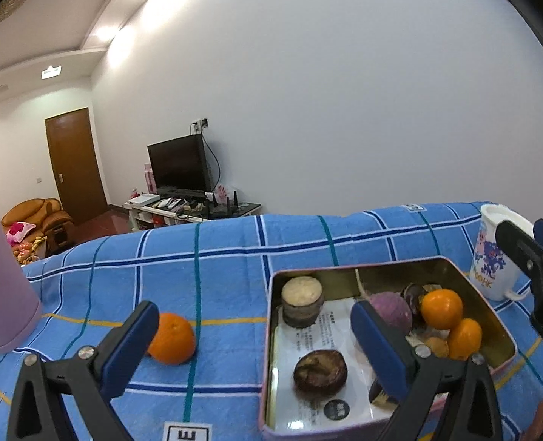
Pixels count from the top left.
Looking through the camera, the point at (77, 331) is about 18.3 centimeters away.
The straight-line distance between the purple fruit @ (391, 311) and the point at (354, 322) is 6.6 centimeters.
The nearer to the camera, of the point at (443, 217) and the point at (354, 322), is the point at (354, 322).
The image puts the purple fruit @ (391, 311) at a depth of 14.7 centimeters.
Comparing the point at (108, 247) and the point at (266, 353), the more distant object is the point at (108, 247).
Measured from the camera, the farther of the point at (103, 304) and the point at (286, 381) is the point at (103, 304).
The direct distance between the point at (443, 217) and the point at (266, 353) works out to 32.2 centimeters.
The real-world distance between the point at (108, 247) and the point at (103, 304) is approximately 8.7 centimeters.
